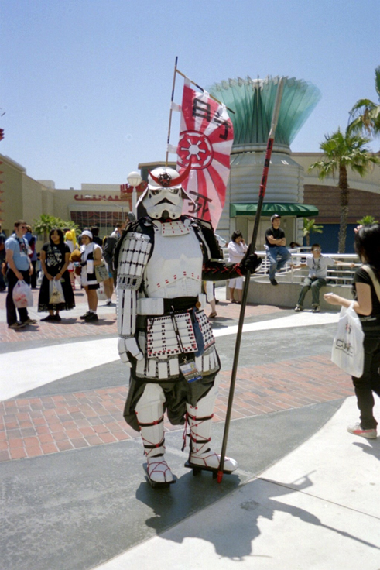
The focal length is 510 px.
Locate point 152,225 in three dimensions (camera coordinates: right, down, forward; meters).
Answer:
(-0.24, -0.37, 3.19)

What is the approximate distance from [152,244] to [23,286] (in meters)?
6.25

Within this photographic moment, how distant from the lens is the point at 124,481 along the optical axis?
326 centimetres

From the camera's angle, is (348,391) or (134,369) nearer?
(134,369)

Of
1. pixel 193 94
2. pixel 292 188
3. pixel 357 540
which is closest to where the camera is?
pixel 357 540

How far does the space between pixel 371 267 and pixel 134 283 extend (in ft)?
5.66

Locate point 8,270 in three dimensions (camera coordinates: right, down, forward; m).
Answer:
(-3.22, -0.25, 9.01)

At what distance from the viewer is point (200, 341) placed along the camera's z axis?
3.13m

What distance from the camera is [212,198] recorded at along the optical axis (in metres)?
5.26

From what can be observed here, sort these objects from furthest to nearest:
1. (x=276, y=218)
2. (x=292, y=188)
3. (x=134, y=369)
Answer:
(x=292, y=188)
(x=276, y=218)
(x=134, y=369)

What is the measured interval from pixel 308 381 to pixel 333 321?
4.33 m

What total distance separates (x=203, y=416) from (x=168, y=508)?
59 cm

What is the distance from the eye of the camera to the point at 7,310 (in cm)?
913

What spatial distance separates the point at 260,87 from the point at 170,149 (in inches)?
985

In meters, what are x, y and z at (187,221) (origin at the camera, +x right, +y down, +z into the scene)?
(-0.02, -0.41, 3.30)

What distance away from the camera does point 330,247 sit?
4750 centimetres

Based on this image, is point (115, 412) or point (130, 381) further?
point (115, 412)

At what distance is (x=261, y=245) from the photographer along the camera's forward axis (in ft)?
85.0

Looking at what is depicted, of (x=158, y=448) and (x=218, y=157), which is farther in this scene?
(x=218, y=157)

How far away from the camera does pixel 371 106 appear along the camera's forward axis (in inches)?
835

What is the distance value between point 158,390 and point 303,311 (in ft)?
27.8

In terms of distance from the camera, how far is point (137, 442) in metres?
3.89

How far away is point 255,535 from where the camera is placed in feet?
8.56
